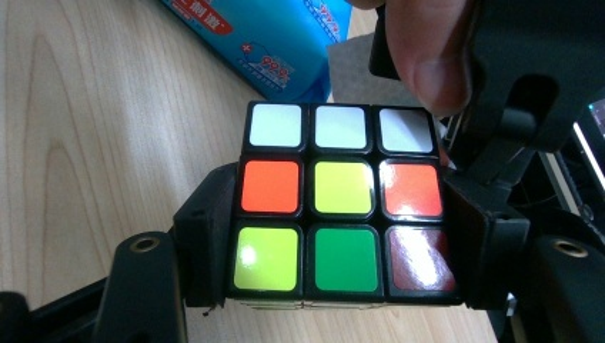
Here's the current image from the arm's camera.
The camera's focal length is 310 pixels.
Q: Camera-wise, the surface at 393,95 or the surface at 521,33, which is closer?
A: surface at 521,33
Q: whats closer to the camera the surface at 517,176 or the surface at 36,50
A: surface at 517,176
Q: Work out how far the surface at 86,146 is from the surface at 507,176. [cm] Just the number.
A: 15.8
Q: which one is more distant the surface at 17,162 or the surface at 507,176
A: surface at 17,162
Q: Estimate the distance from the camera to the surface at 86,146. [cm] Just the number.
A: 13.2
